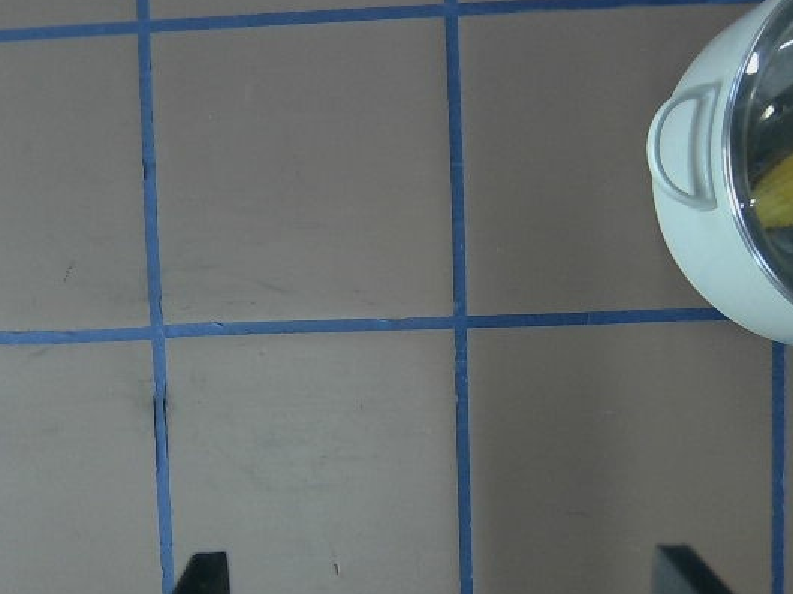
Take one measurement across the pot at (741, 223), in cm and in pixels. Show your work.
Actual size ≈ 20.2 cm
Opposite edges: (751, 11), (751, 329)
Size in pixels = 329 - 11 = 318 px
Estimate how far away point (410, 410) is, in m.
0.54
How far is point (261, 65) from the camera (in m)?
0.53
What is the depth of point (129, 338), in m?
0.55
